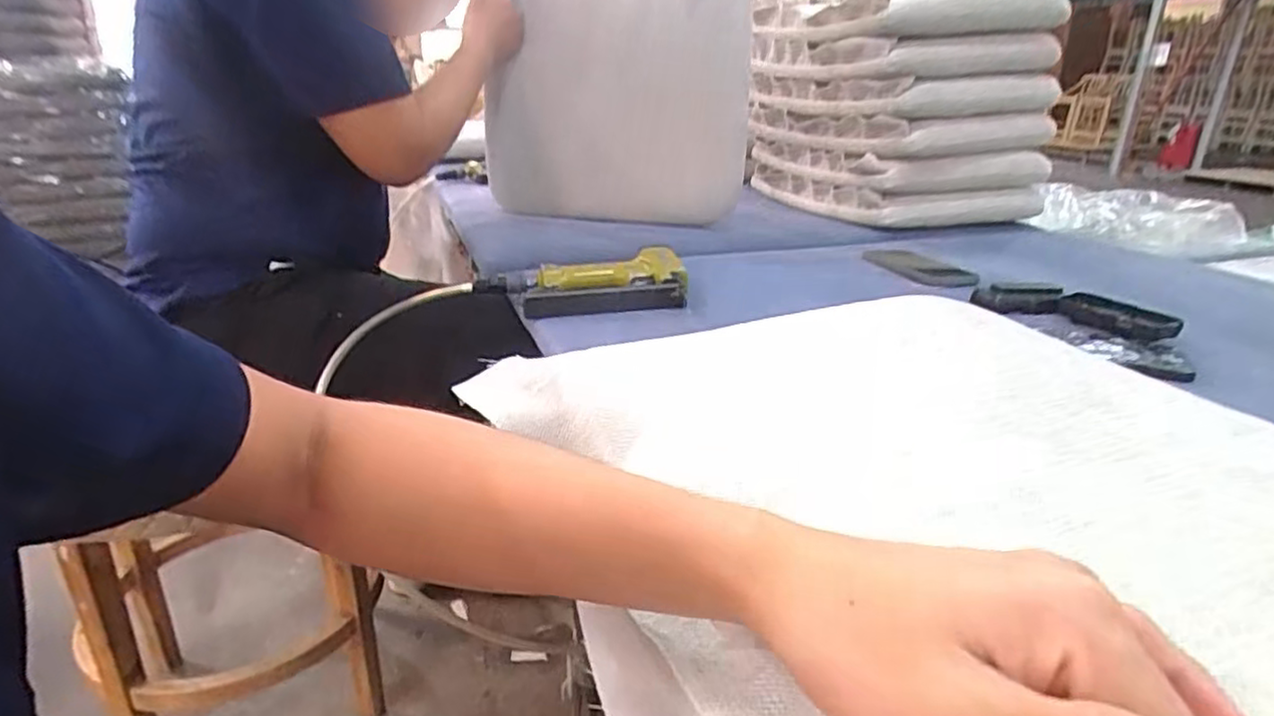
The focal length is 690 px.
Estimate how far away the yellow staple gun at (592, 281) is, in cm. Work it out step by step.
Edge pixels: (472, 290), (687, 274)
Physical size ~ 24.7 cm
Apparent size = sqrt((687 - 472)**2 + (290 - 274)**2) = 216 px
Distance from the camera = focal length * physical size / apparent size = 690 * 24.7 / 216 = 78.9 cm
